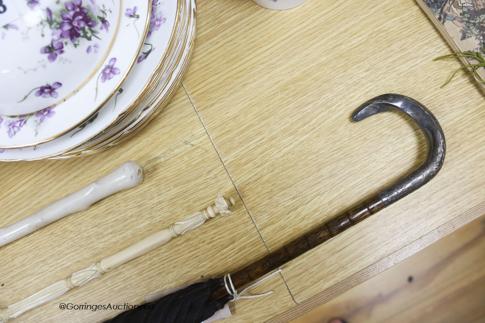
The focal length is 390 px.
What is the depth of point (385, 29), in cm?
36.2
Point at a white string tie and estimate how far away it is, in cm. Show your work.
Pixel: (240, 295)
Opposite edges: (227, 290), (280, 272)
Size in pixels = sqrt((280 - 227)^2 + (290 - 272)^2) = 56 px
True size: about 4.9 cm
Depth = focal length * true size / size in pixels = 390 * 4.9 / 56 = 34.1 cm
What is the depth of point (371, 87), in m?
0.359
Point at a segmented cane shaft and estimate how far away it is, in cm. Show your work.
Pixel: (303, 243)
Opposite edges: (210, 297), (380, 200)
Size in pixels = sqrt((380 - 210)^2 + (297 - 200)^2) = 196 px
True size: about 17.0 cm
Depth = focal length * true size / size in pixels = 390 * 17.0 / 196 = 33.8 cm
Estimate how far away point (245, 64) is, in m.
0.372
